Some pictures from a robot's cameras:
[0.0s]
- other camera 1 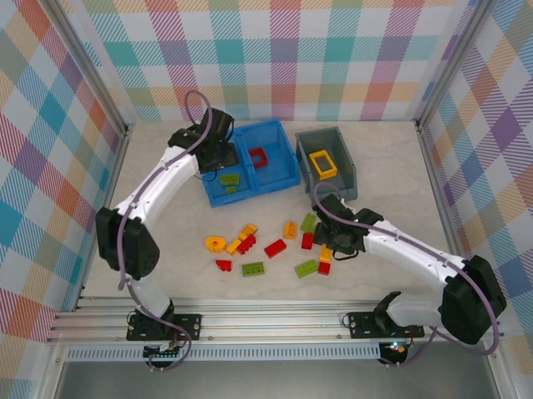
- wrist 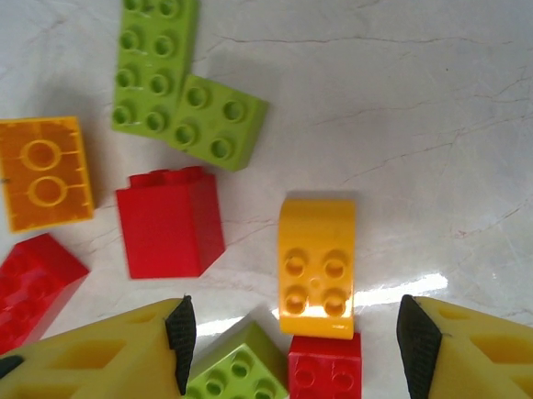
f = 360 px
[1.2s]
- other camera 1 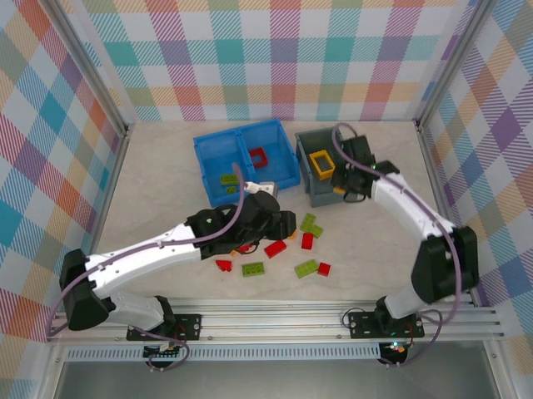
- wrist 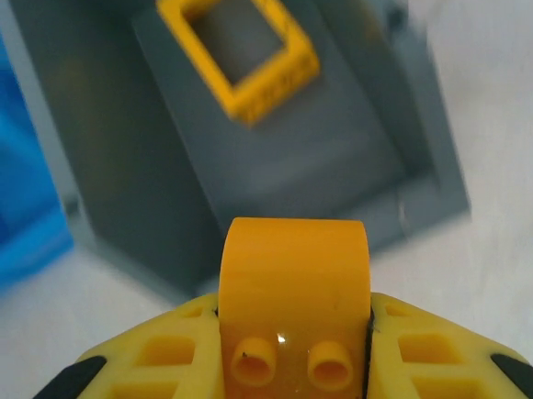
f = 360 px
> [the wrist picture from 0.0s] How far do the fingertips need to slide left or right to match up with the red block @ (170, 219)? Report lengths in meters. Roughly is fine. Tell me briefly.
Maybe 0.05 metres left.
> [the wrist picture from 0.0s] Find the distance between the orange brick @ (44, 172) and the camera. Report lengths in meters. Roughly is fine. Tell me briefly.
Roughly 0.16 metres.
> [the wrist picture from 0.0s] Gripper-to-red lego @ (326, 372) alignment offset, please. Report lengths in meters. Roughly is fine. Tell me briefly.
Approximately 0.01 metres right and 0.07 metres down.
